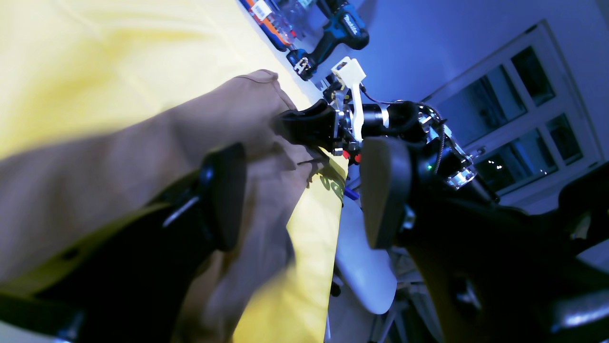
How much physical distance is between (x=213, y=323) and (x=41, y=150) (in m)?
0.134

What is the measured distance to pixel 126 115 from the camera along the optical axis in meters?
0.187

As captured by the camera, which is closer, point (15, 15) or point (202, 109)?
point (15, 15)

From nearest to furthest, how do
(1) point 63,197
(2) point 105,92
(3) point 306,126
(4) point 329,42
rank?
(1) point 63,197 → (2) point 105,92 → (3) point 306,126 → (4) point 329,42

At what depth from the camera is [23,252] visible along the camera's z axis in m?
0.109

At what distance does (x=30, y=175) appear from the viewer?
0.125 meters

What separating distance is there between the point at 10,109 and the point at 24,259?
0.262ft

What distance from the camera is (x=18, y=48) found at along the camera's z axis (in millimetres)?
147

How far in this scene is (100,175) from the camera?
5.99 inches

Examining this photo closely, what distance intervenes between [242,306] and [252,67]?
1.293 ft

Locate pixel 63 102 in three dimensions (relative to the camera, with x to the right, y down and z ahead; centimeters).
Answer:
(-14.9, -4.3, 15.4)

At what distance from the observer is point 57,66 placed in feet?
0.531

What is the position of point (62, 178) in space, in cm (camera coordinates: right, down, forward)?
(-13.1, 0.2, 13.5)

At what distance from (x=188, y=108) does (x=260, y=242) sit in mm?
144

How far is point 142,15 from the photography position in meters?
0.258

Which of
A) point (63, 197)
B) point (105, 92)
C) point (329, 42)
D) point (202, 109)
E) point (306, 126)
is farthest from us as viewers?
point (329, 42)

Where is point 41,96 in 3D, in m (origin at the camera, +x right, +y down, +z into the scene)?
(-0.154, -0.044, 0.145)

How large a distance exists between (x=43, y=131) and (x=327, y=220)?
27.8 centimetres

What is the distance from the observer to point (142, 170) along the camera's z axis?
0.175m

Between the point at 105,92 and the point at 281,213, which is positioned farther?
the point at 281,213

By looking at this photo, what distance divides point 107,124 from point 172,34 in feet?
0.559

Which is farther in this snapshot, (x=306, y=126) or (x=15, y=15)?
(x=306, y=126)

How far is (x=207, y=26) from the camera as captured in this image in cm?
38.2
